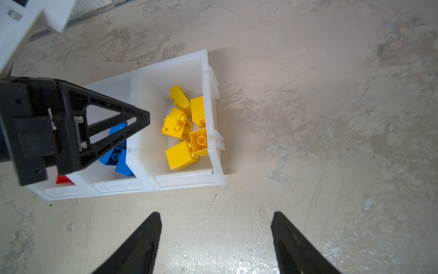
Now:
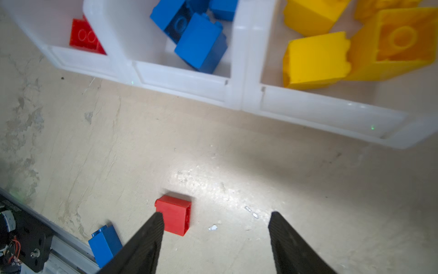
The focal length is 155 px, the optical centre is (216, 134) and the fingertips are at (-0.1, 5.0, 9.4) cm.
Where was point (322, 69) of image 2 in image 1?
[181, 159]
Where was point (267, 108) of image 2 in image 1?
[162, 186]
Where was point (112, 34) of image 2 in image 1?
[77, 176]
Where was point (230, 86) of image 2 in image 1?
[140, 181]
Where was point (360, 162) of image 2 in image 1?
[226, 195]
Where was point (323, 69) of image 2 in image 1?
[181, 159]
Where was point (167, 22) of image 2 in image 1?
[107, 160]
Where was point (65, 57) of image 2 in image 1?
[52, 193]
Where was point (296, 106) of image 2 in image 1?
[174, 181]
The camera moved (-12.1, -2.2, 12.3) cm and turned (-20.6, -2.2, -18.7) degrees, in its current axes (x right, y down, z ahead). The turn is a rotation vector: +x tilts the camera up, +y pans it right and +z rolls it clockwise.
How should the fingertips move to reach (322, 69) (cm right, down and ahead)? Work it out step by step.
In image 1: (181, 159)
Lens distortion: small
Corrected for the turn = (181, 159) rotated by (20.6, 2.2, 18.7) degrees = (189, 92)
Parallax in x = 189 − 322 = -133 px
Pixels from centre = 189 − 216 = -27 px
Depth = (focal length × move right − pixels from centre × move ahead) / parallax = (155 × (-12.1) − (-27) × 12.3) / (-133) = (-1875.5 − (-332.1)) / (-133) = -1543.4 / (-133) = 11.6 cm
Right of the camera ≈ 7.9 cm
Down from the camera ≈ -4.6 cm
Offset = (right, down, depth) − fingertips = (7.9, -4.6, 11.6) − (-0.1, 5.0, 9.4) = (8.0, -9.6, 2.2) cm
Is that point where the fingertips would close? no
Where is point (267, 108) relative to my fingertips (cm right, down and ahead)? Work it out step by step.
In image 1: (162, 186)
Lens distortion: small
Corrected for the turn = (162, 186) rotated by (20.6, 2.2, 18.7) degrees = (166, 111)
Parallax in x = 166 − 267 = -101 px
Pixels from centre = 166 − 216 = -50 px
Depth = (focal length × move right − pixels from centre × move ahead) / parallax = (155 × (-12.1) − (-50) × 12.3) / (-101) = (-1875.5 − (-615)) / (-101) = -1260.5 / (-101) = 12.5 cm
Right of the camera = (x − centre x) × depth / focal length = (267 − 216) × 12.5 / 155 = 4.1 cm
Down from the camera = (y − centre y) × depth / focal length = (108 − 134) × 12.5 / 155 = -2.1 cm
Offset = (right, down, depth) − fingertips = (4.1, -2.1, 12.5) − (-0.1, 5.0, 9.4) = (4.2, -7.1, 3.1) cm
Is that point where the fingertips would close? no
